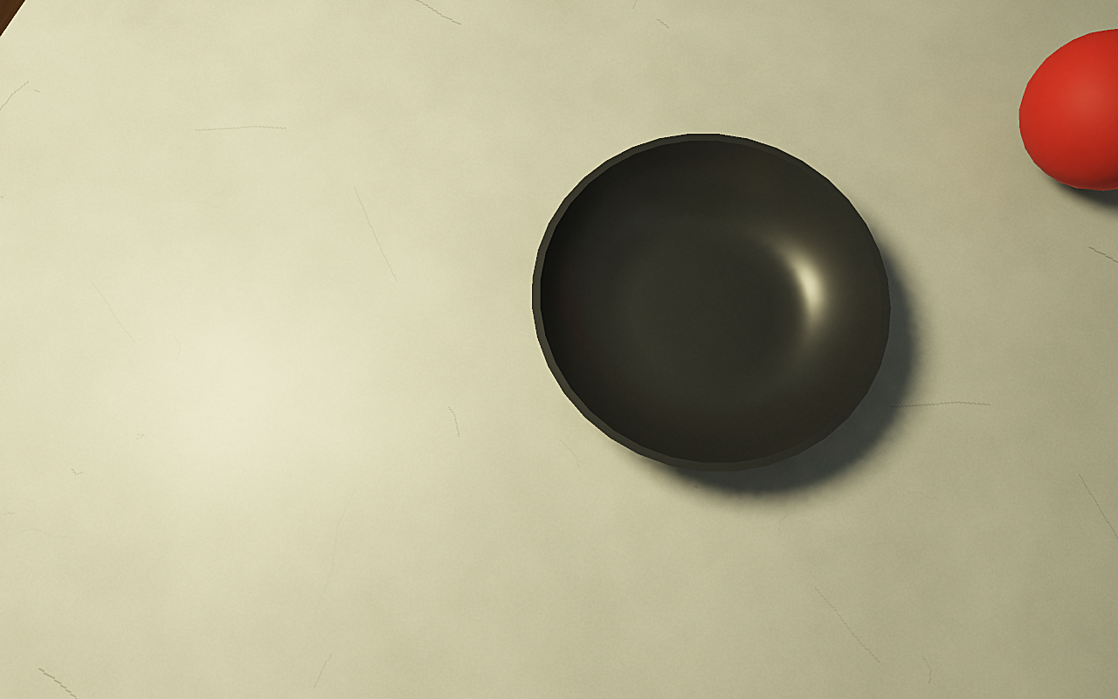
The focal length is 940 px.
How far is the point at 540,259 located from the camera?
34.3 cm

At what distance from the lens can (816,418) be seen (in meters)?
0.332

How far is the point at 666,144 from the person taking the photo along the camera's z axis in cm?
35.6

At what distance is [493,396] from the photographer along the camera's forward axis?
1.164 feet

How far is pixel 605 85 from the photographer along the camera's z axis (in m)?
0.393

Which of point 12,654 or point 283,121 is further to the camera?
point 283,121

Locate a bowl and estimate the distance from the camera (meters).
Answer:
(711, 302), 0.361 meters

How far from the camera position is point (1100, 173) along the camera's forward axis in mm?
347

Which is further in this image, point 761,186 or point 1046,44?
point 1046,44

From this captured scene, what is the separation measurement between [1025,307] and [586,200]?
176 millimetres

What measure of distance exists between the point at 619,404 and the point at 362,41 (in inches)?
7.60

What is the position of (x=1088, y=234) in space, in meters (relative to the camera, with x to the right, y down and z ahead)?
(0.211, -0.046, 0.374)

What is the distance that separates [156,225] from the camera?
375 mm

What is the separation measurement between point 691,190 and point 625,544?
138mm

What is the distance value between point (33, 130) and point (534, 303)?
226mm

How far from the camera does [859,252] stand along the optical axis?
348 millimetres

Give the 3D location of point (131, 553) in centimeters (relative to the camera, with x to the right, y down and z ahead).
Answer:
(-15.4, 7.4, 33.8)

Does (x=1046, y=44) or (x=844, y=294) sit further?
(x=1046, y=44)
